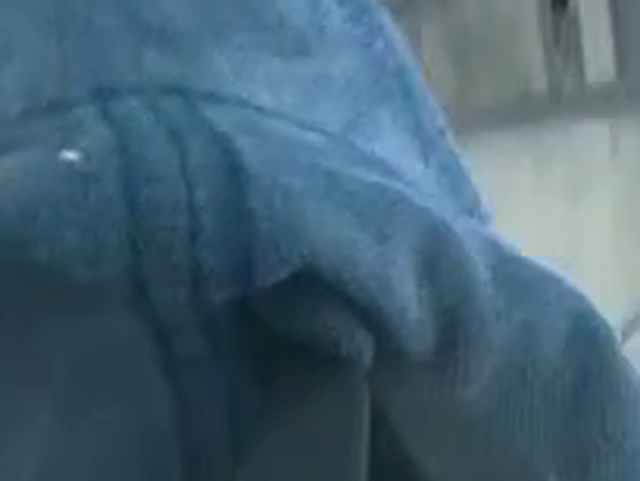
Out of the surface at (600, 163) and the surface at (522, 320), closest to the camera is the surface at (522, 320).
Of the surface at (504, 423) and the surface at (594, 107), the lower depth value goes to the surface at (504, 423).
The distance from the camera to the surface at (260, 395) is 98 millimeters.
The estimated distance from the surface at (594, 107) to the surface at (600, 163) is 799 millimeters.
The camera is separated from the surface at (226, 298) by 97 millimeters.
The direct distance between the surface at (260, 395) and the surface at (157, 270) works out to 16 millimeters.
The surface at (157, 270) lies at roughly 97 millimeters from the camera.
